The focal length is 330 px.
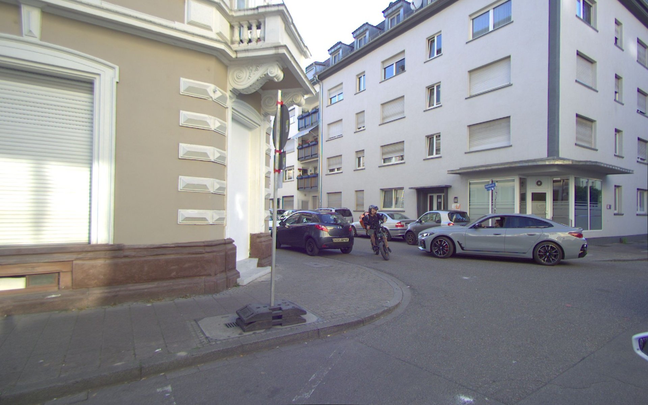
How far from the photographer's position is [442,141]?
18090 mm

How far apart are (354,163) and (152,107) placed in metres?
20.0

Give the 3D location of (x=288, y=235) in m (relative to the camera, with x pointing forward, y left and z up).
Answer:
(12.12, 1.40, -1.05)

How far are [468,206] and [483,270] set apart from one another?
932 centimetres

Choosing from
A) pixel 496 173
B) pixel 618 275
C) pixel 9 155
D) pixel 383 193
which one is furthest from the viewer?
pixel 383 193

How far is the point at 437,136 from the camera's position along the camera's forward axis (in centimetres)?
1834

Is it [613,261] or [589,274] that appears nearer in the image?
[589,274]

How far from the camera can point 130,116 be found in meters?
5.27

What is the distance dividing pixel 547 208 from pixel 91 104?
1711cm

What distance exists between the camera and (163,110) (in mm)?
5520

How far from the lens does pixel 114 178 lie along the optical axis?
202 inches

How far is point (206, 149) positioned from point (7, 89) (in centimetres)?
271

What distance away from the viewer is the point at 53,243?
492cm

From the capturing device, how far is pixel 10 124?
469 centimetres

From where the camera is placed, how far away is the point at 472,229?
10.3m

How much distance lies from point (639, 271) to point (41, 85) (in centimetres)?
1288

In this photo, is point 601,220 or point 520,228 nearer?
point 520,228

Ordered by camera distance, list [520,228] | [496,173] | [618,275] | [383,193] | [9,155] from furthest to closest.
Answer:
[383,193]
[496,173]
[520,228]
[618,275]
[9,155]

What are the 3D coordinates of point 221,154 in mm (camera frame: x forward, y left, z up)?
(6202, 1952, 914)

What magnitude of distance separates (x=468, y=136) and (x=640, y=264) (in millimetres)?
9099

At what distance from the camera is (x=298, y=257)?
32.9 feet

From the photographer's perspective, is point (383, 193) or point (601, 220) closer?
point (601, 220)

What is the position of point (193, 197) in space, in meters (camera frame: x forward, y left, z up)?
(5.80, 2.32, 0.13)
